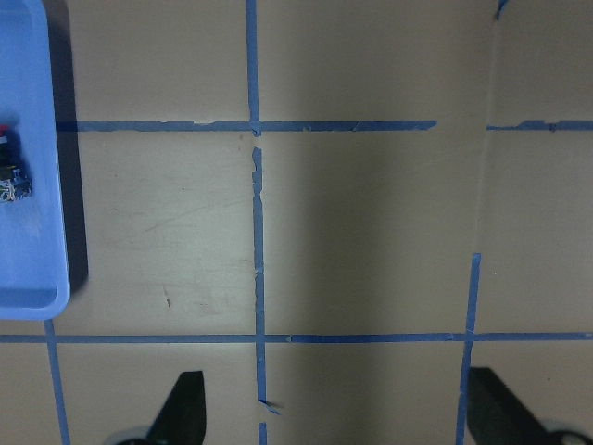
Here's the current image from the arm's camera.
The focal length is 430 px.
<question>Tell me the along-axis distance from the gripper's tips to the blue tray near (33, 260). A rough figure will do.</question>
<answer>Still 0.31 metres.</answer>
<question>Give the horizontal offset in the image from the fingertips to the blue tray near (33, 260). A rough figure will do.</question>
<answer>From here, 0.30 metres left.</answer>
